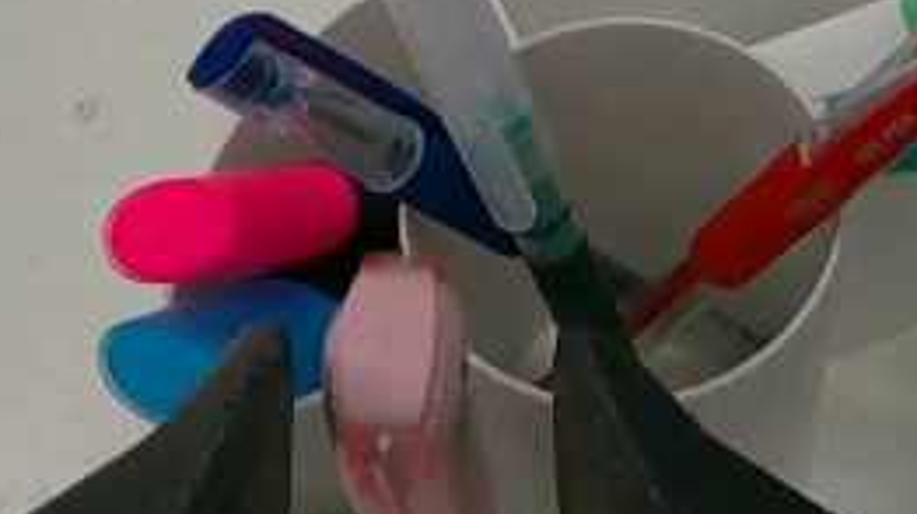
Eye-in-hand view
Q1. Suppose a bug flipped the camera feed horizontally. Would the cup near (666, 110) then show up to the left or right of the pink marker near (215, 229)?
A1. Left.

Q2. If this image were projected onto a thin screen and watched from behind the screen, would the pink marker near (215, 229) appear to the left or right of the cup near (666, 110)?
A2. Right.

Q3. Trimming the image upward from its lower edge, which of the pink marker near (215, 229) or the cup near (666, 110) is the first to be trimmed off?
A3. The pink marker.

